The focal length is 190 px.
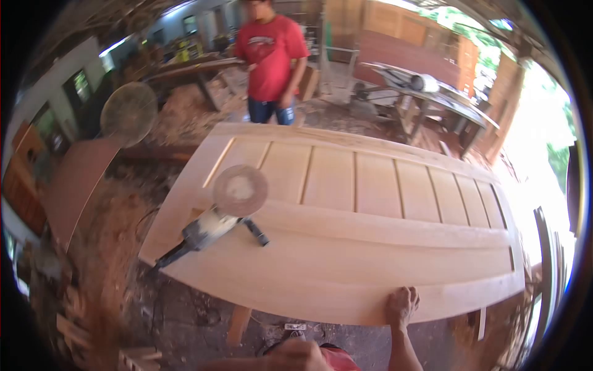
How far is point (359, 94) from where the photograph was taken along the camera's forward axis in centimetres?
262.5

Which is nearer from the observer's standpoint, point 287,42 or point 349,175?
point 349,175

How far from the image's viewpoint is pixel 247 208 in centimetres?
56.1

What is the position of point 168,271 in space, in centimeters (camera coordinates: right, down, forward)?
(-46.8, 31.4, 55.6)

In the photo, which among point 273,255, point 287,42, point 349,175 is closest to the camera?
point 273,255

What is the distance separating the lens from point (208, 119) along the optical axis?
2.597 m

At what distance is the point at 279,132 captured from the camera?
3.282ft

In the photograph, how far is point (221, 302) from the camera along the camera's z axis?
121.0 centimetres

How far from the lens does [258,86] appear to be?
1288 millimetres

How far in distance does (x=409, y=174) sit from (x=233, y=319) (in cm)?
99.9

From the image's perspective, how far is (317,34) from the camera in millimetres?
2029

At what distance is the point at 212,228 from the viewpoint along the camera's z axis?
0.572 m

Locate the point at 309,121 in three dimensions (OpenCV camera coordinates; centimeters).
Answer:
(25.9, -99.1, 268.1)

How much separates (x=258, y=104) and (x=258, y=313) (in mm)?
1640

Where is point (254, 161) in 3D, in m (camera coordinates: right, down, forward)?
(-0.177, -0.126, 0.881)

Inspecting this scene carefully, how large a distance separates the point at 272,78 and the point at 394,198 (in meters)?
1.132

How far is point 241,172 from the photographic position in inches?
23.75

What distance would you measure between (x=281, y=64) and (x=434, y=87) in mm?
1801

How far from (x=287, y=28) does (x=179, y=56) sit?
3617 mm

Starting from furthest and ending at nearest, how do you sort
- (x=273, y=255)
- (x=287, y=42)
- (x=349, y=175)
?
(x=287, y=42) → (x=349, y=175) → (x=273, y=255)

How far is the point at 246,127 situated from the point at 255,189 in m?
0.571
